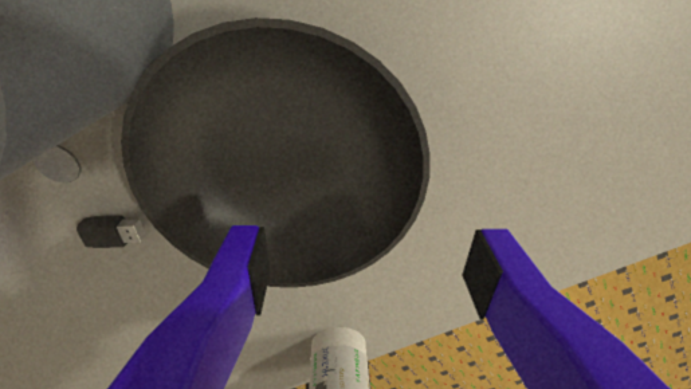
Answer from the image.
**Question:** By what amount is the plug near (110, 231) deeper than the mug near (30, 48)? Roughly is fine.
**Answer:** 115 millimetres

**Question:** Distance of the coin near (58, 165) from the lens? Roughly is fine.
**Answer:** 175 millimetres

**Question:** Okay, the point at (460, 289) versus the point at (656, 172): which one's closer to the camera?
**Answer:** the point at (656, 172)

